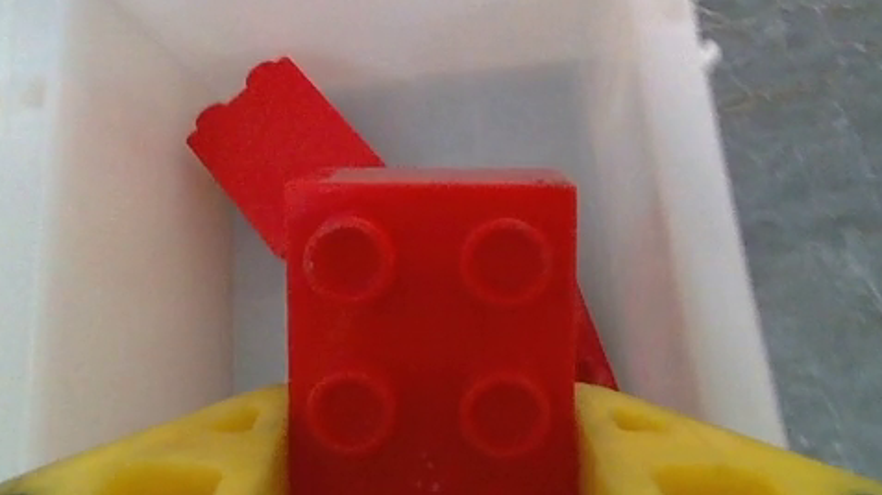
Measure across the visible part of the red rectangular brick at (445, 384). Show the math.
Real span ~ 3.1 cm
Edges: (289, 384), (574, 384)
Span in the image = 574 - 289 = 285 px
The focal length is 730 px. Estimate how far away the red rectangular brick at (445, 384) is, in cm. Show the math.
Depth = focal length * real span / span in the image = 730 * 3.1 / 285 = 7.9 cm
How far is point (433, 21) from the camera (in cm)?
16.3
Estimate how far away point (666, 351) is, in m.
0.124
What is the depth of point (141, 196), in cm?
15.0
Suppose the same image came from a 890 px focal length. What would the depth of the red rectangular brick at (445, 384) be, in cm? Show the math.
Depth = focal length * real span / span in the image = 890 * 3.1 / 285 = 9.7 cm
